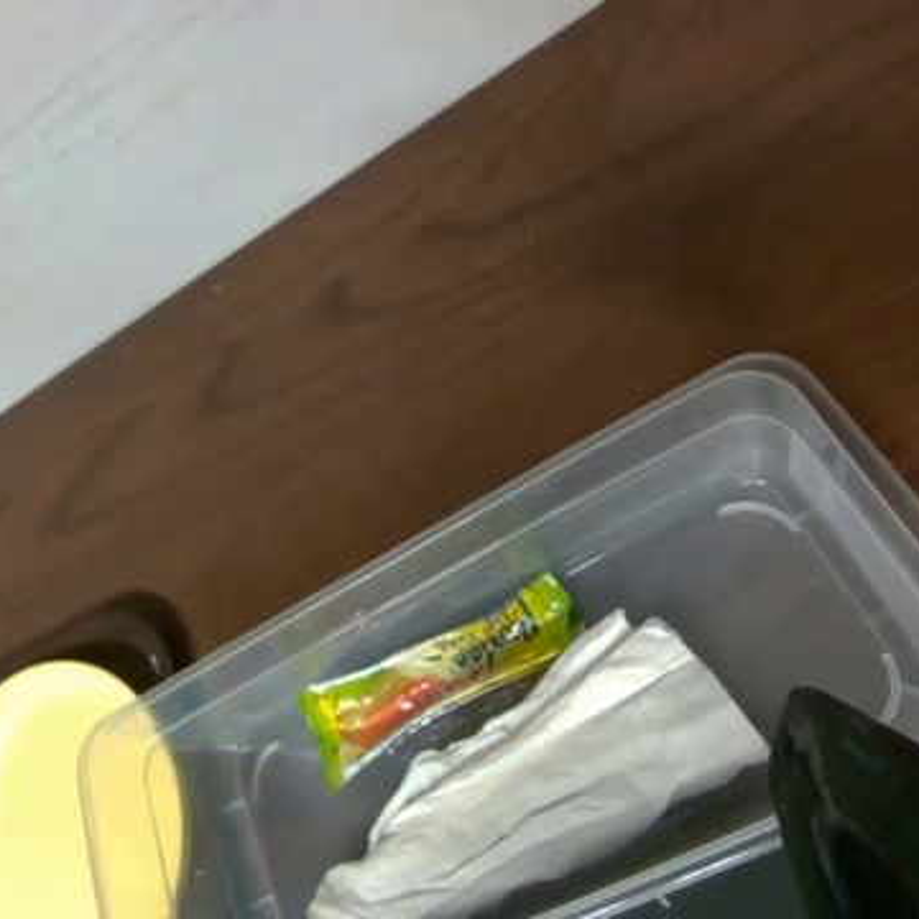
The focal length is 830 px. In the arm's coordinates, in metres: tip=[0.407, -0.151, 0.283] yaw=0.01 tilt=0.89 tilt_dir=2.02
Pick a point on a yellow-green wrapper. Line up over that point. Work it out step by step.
Yellow-green wrapper: at (363, 705)
Where the gripper would land: (673, 763)
Offset right in the image ≈ -0.125 m
Offset up in the image ≈ 0.023 m
Image right, in the arm's axes = (cos(yaw), sin(yaw)) = (cos(0.01), sin(0.01)) = (1.000, 0.010)
Image up, in the arm's axes = (-sin(yaw), cos(yaw)) = (-0.010, 1.000)
Move = offset right × image right + offset up × image up = -0.125 × (1.000, 0.010) + 0.023 × (-0.010, 1.000) = (-0.125, 0.022) m
Target = tip + move = (0.407, -0.151) + (-0.125, 0.022) = (0.282, -0.129) m
Distance to move = √((-0.125)² + 0.022²) = 0.127 m
Lined up already (within 0.02 m)? 0.127 ≥ 0.02, so no
